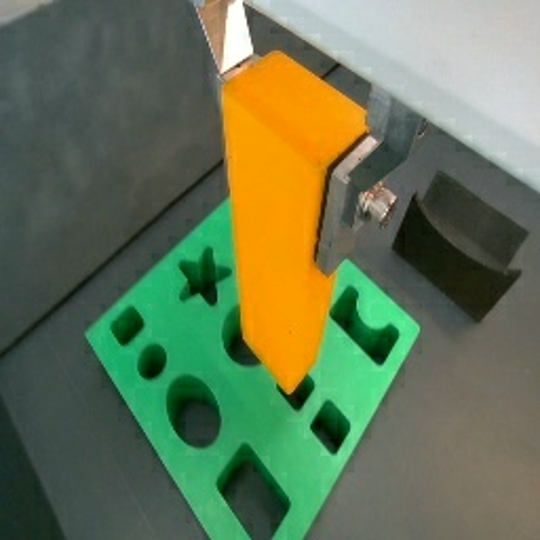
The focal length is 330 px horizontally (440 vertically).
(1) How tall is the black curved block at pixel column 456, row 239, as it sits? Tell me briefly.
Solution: I'd say 0.062 metres.
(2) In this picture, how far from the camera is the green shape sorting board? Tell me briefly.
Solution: It's about 0.310 metres away.
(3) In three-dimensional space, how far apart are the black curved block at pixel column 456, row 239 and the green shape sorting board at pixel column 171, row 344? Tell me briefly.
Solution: roughly 0.369 metres
